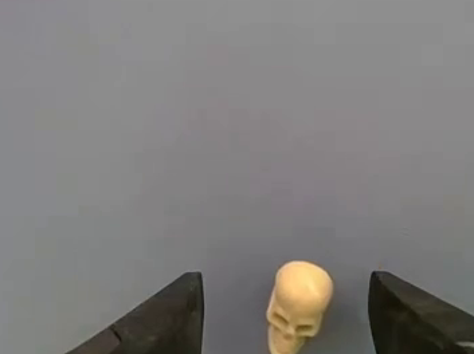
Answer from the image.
The cream skull located at (301,292) sideways from the fingers: how far, in centimetres?
right: 0.2
In the wrist camera, up or down from the end effector centerline, how far is the cream skull located at (301,292), in centimetres?
up: 0.4
